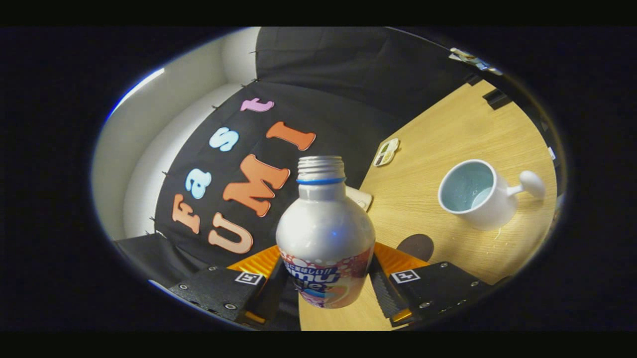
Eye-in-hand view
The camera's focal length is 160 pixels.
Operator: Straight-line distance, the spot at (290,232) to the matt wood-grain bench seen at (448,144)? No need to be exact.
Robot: 313 mm.
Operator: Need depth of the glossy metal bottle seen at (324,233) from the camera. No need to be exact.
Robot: 83 mm.
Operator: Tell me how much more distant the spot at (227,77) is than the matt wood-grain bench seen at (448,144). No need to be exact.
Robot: 945 mm.
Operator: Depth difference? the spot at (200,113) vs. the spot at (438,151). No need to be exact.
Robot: 827 mm.
